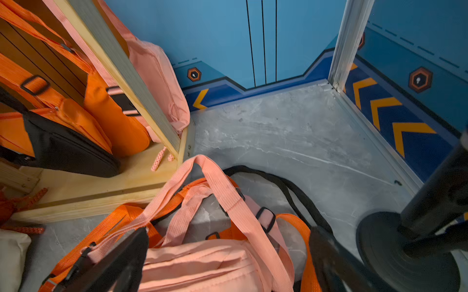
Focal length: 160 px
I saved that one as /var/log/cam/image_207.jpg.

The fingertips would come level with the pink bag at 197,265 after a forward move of 7.1 cm.
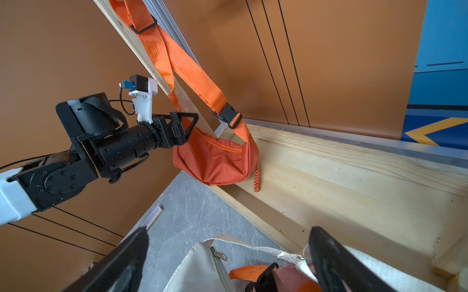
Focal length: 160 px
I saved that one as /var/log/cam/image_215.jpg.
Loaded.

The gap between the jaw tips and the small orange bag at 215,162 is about 36.4 cm.
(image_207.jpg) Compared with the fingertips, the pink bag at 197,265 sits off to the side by 4.5 cm to the left.
